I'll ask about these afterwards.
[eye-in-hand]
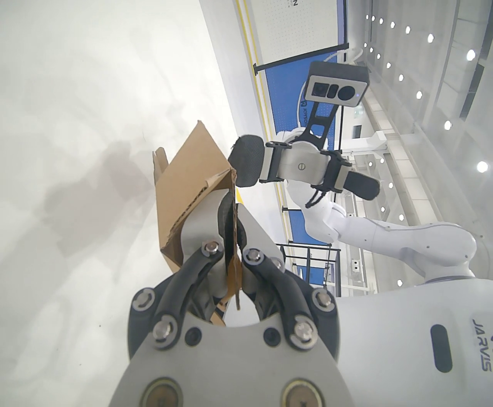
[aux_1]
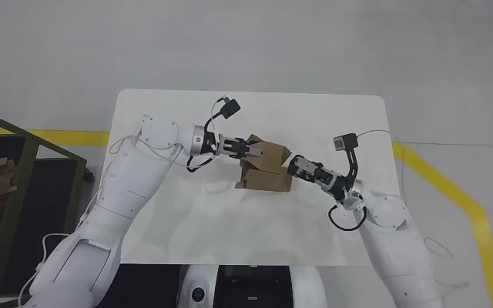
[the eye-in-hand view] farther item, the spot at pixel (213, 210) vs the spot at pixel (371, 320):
The spot at pixel (371, 320)
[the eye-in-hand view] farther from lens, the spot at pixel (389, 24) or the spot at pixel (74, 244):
The spot at pixel (389, 24)
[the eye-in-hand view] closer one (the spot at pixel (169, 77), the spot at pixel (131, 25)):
The spot at pixel (131, 25)
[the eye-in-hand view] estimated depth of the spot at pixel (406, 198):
420.8 centimetres
